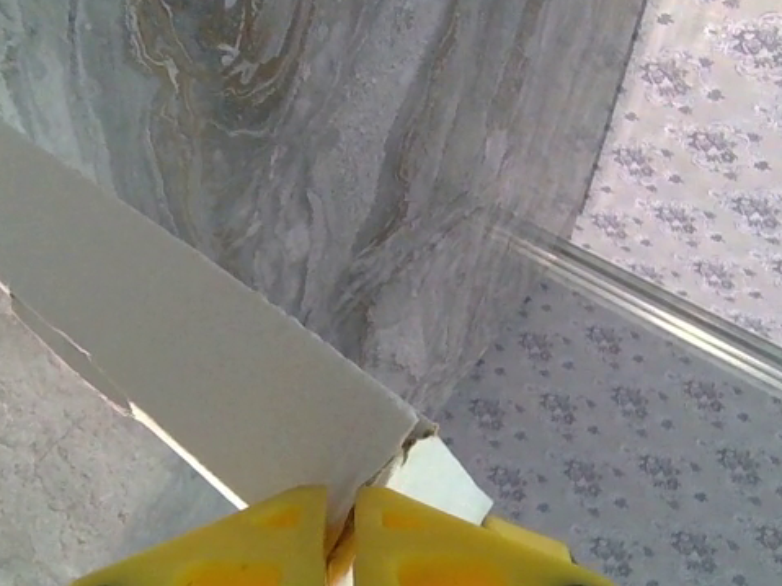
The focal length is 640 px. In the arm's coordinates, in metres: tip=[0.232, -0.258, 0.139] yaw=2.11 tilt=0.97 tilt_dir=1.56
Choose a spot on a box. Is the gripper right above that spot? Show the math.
Box: at (170, 330)
Where the gripper would land: (111, 338)
Error right in the image ≈ 0.005 m
Error up in the image ≈ 0.009 m
Image right, in the arm's axes = (cos(yaw), sin(yaw)) = (cos(2.11), sin(2.11)) = (-0.513, 0.858)
Image up, in the arm's axes = (-sin(yaw), cos(yaw)) = (-0.858, -0.513)
Move = error right * image right + error up * image up = 0.005 * (-0.513, 0.858) + 0.009 * (-0.858, -0.513) = (-0.010, 0.000) m
Target = tip + move = (0.232, -0.258) + (-0.010, 0.000) = (0.222, -0.258) m
Length of the move = sqrt((-0.010)^2 + 0.000^2) = 0.010 m
Lined up (within 0.02 m)? 0.010 < 0.02, so yes
